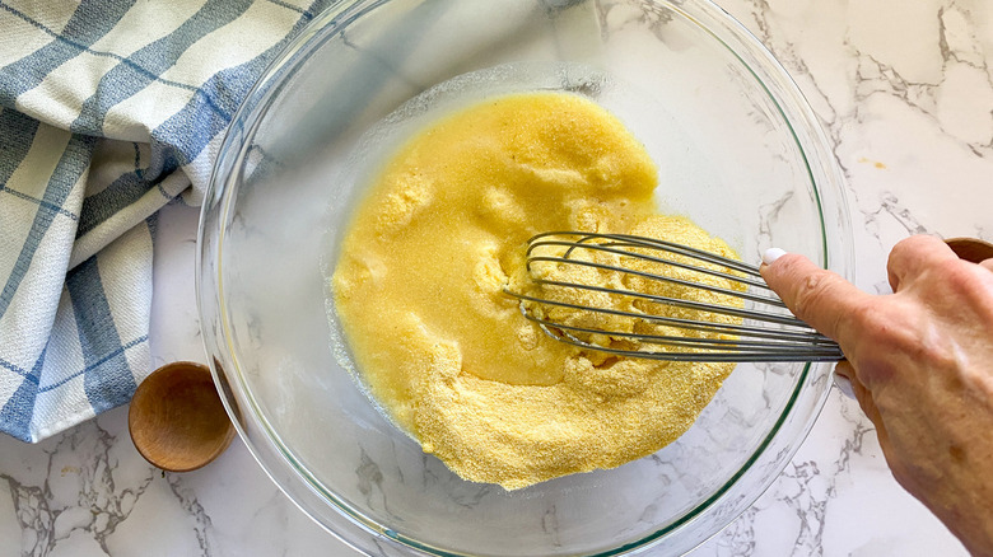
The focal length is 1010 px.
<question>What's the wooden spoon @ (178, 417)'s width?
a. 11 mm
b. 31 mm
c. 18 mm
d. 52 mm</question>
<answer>d</answer>
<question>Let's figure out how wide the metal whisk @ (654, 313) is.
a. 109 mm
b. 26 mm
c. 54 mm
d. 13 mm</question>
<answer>c</answer>
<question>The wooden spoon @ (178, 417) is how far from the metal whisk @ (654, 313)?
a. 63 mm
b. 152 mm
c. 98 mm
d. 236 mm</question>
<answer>d</answer>
